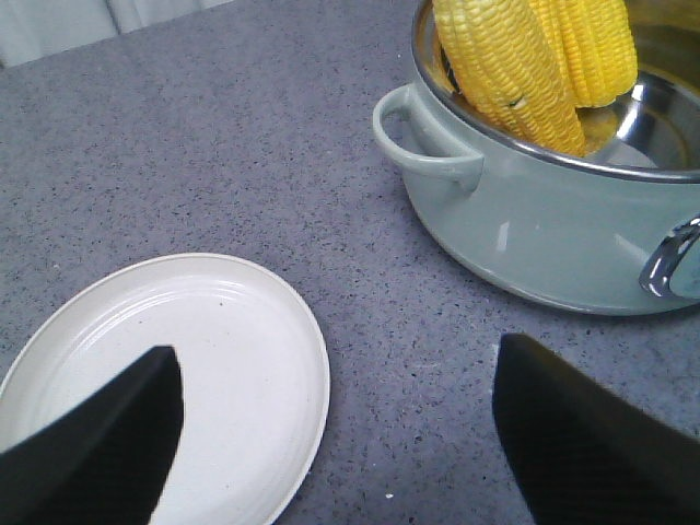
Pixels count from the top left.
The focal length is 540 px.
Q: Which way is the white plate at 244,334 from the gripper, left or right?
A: left
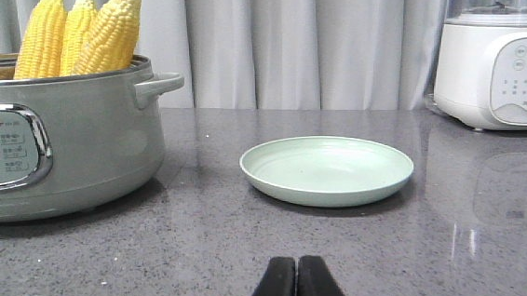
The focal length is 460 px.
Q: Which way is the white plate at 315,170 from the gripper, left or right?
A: right
